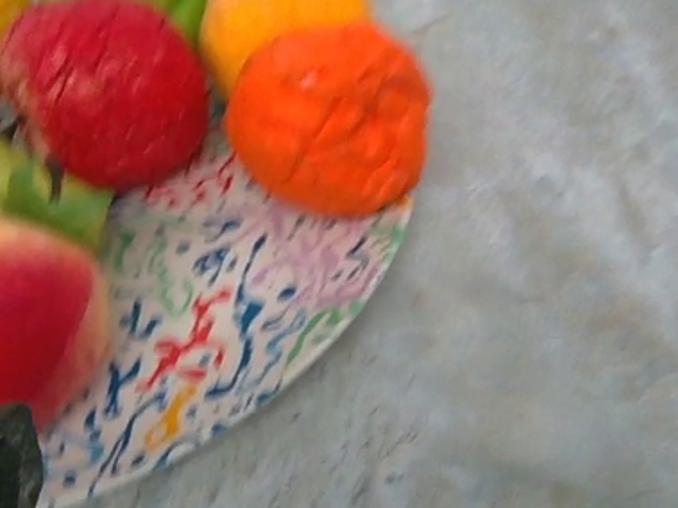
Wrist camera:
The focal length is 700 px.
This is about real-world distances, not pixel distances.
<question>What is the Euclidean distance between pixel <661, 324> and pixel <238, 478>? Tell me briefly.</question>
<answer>It's about 12.4 cm.</answer>
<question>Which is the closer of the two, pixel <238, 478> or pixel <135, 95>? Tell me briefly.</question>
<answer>Pixel <238, 478>, by the look of it.</answer>
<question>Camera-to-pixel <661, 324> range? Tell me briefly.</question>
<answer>The depth is 20.0 cm.</answer>
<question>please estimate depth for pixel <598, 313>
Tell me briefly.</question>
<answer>It's roughly 20.4 cm from the lens.</answer>
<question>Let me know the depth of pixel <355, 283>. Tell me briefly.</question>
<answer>Close to 20.4 cm.</answer>
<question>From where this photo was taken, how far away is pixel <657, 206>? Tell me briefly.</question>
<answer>It's 23.3 cm away.</answer>
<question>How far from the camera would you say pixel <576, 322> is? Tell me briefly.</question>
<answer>Approximately 20.3 cm.</answer>
